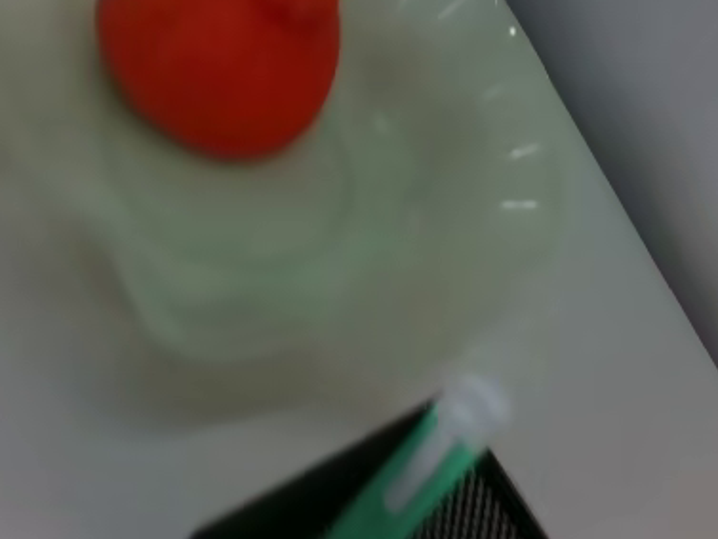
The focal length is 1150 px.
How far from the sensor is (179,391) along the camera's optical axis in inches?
14.52

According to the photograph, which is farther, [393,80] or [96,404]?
[393,80]

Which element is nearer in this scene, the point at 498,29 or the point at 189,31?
the point at 189,31

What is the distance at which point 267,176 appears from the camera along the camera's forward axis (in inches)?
16.42

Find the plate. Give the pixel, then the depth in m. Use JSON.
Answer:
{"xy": [391, 235], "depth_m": 0.430}

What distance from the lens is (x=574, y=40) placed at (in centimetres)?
53.0

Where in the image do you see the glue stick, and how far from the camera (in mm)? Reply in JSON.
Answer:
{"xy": [379, 511], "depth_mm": 261}

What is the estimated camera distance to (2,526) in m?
0.328

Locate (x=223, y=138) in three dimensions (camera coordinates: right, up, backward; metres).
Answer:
(-0.045, 0.044, -0.387)

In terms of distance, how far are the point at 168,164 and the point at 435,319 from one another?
0.110 meters

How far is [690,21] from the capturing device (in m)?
0.470

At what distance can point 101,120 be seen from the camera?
392mm

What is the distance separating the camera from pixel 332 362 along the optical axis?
0.396 meters

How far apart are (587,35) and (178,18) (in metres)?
0.225

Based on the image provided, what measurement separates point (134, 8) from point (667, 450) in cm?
25.1

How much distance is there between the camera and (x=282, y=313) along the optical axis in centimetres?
39.5

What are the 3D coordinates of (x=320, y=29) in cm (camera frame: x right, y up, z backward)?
(-1.3, 8.1, -38.8)

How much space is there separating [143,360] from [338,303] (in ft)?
0.236
